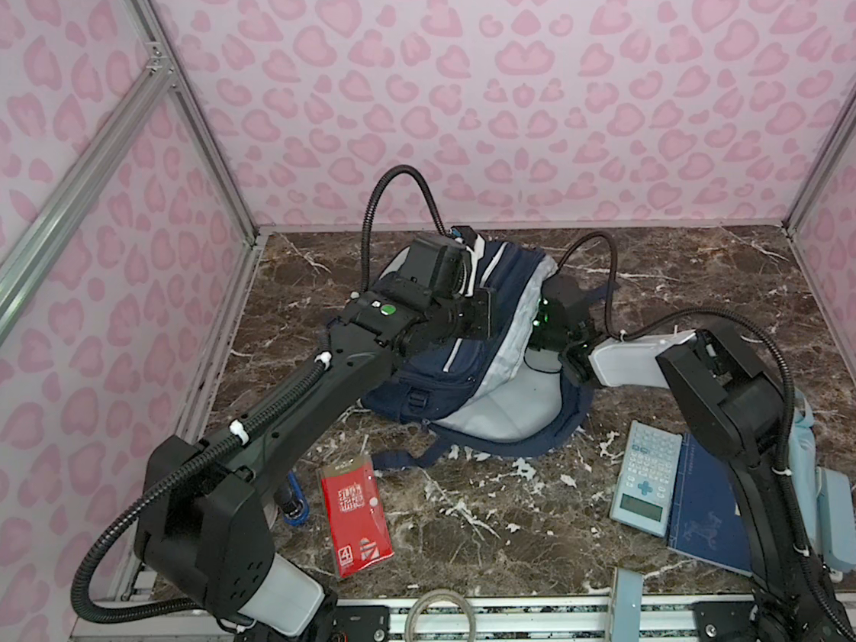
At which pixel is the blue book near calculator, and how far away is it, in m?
(706, 521), 0.834 m
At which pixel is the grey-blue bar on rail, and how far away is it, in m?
(626, 621), 0.751 m
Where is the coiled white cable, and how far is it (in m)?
(432, 594), 0.765 m
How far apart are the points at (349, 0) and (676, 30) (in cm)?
53.7
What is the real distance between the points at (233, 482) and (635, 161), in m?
0.947
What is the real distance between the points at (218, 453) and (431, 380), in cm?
43.3
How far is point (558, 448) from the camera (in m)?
0.914
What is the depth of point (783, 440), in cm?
58.1
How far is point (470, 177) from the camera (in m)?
1.171
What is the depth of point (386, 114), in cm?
106.3
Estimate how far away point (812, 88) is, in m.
1.026
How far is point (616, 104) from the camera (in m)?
1.057
